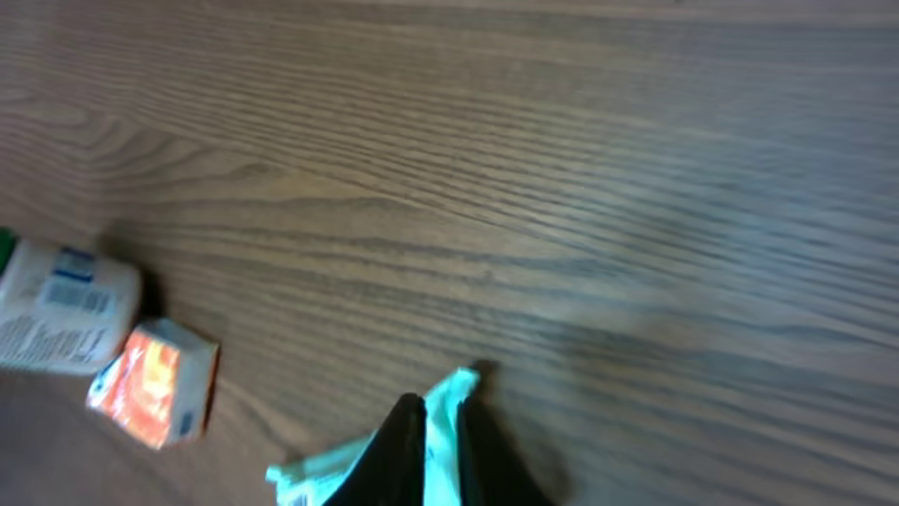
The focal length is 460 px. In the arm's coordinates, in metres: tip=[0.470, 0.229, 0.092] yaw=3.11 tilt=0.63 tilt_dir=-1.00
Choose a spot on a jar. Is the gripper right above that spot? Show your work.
Jar: at (70, 290)
Going straight down, the gripper lands at: (537, 357)
Error right in the image ≈ -0.229 m
Error up in the image ≈ 0.026 m
Image right, in the arm's axes = (cos(yaw), sin(yaw)) = (cos(3.11), sin(3.11)) = (-1.000, 0.032)
Image up, in the arm's axes = (-sin(yaw), cos(yaw)) = (-0.032, -1.000)
Move = error right × image right + error up × image up = -0.229 × (-1.000, 0.032) + 0.026 × (-0.032, -1.000) = (0.228, -0.033) m
New position = tip + move = (0.470, 0.229) + (0.228, -0.033) = (0.698, 0.196) m
Length of the move = √(0.228² + (-0.033)²) = 0.230 m
Lined up (within 0.02 m)? 0.230 ≥ 0.02, so no
